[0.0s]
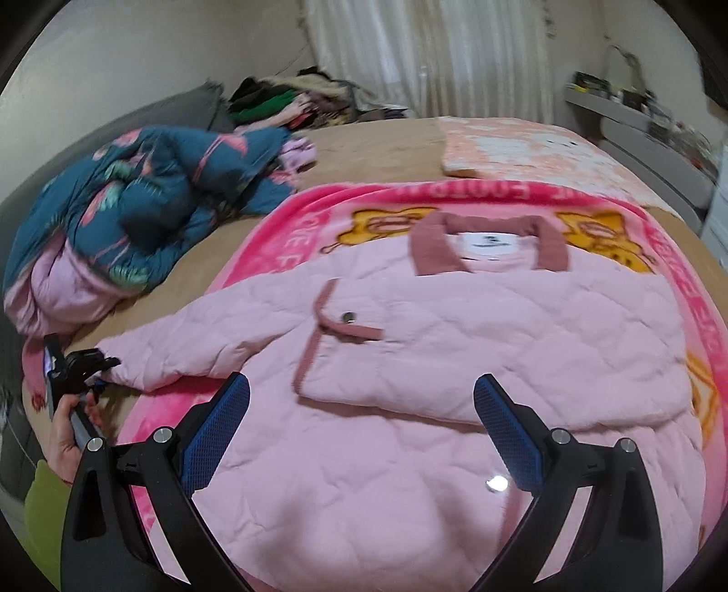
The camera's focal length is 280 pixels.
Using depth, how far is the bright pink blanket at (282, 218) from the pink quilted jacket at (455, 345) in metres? Approximately 0.465 metres.
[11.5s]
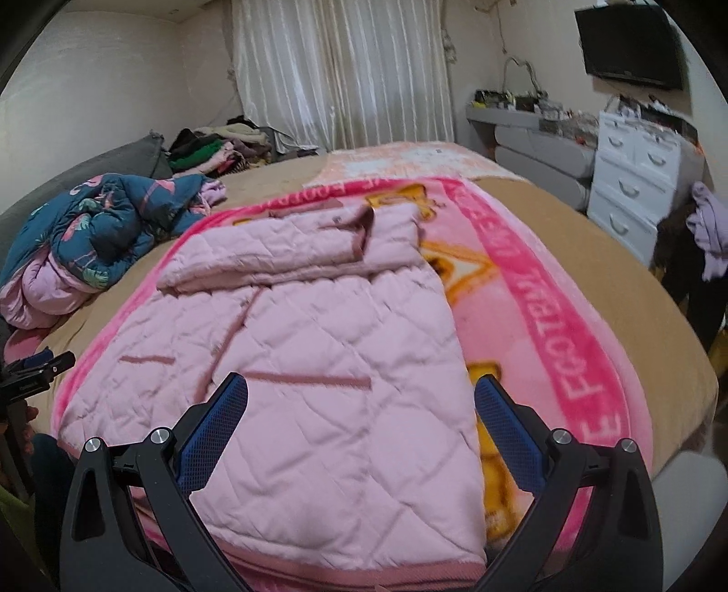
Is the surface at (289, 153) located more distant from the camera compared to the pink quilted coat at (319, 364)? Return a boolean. True
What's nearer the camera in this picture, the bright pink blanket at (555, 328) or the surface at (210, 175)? The bright pink blanket at (555, 328) is nearer the lens.
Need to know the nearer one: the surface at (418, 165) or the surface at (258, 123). The surface at (418, 165), it seems.
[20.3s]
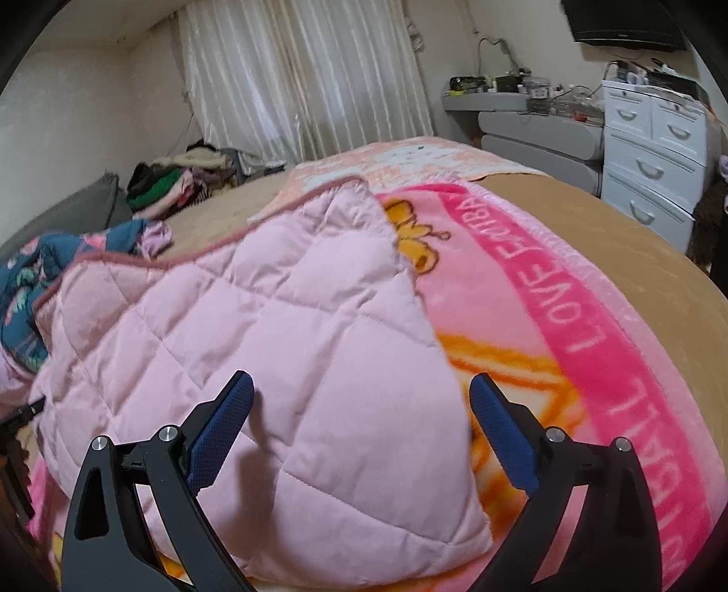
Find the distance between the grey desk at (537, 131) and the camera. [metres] Its depth is about 1.100 metres.
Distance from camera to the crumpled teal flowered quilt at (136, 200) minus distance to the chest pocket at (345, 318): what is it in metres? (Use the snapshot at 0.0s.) Something like 0.221 metres.
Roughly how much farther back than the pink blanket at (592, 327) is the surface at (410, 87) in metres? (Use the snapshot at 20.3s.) Just about 1.773 metres.
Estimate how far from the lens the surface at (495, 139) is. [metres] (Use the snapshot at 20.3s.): Estimated at 1.539 metres.
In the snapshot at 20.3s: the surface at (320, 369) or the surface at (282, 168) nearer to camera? Looks like the surface at (320, 369).
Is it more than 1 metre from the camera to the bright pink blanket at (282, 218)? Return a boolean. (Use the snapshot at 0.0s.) False
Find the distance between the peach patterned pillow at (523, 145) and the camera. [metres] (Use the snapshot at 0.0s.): Depth: 0.762 metres.
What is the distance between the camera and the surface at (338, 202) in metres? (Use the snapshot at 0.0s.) 0.567 metres.
